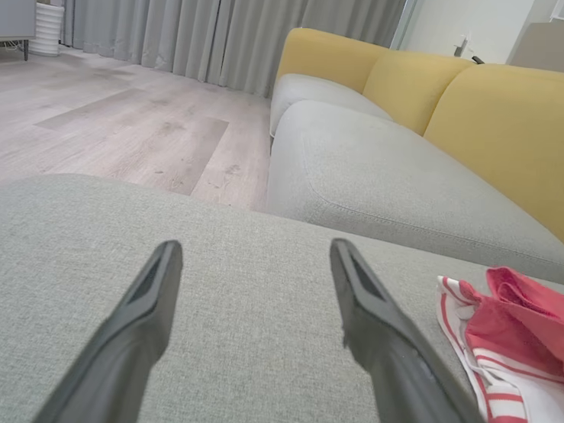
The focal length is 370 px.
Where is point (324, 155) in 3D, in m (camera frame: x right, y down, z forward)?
(0.092, -0.123, 0.828)

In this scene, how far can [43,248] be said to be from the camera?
26.9cm

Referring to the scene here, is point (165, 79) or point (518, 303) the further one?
point (165, 79)

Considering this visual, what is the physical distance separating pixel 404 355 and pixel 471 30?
2476 millimetres

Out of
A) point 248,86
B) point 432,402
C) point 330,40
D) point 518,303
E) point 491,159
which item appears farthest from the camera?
point 248,86

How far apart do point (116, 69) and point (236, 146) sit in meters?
1.736

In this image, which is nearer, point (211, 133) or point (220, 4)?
point (211, 133)

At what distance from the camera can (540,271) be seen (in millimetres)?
671

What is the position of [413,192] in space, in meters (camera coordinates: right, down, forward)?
(0.245, -0.036, 0.719)

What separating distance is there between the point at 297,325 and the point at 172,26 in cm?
367.6

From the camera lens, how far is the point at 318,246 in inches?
15.23

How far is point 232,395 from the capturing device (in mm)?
197

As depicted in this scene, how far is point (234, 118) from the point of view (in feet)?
8.078

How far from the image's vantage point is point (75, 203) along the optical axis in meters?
0.347

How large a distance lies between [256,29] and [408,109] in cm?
208.8

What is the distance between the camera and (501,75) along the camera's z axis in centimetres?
128.3

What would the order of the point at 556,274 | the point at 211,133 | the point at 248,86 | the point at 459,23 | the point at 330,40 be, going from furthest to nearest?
1. the point at 248,86
2. the point at 330,40
3. the point at 459,23
4. the point at 211,133
5. the point at 556,274

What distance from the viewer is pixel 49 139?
1.366 m

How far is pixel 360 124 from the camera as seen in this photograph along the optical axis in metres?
1.226

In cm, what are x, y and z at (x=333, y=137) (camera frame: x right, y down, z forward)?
(12.8, -18.7, 96.4)

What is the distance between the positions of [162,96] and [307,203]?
2169mm

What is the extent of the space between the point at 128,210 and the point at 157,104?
211.1 centimetres

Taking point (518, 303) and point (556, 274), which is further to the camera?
point (556, 274)
